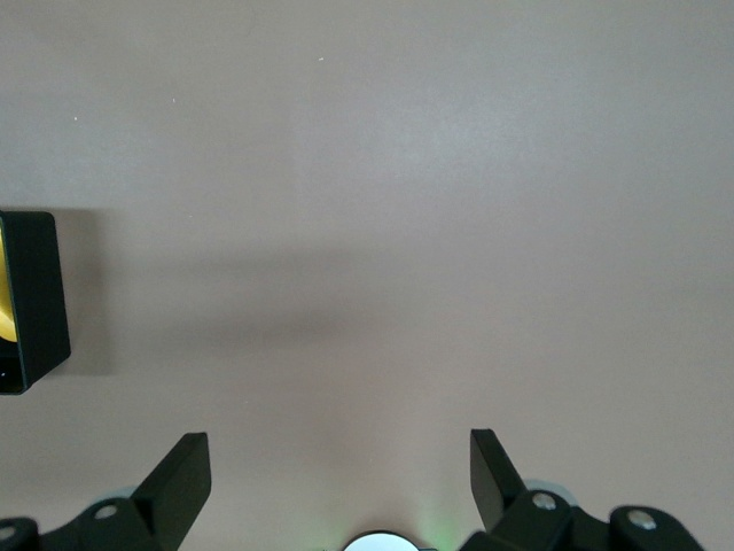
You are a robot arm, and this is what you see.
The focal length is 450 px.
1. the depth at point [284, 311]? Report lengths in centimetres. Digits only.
65.6
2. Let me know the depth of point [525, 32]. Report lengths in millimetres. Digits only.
570
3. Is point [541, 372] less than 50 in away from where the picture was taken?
yes
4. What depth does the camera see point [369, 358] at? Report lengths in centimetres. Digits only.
66.7
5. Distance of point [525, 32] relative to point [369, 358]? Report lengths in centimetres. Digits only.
49.3
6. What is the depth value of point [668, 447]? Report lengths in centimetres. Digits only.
68.4
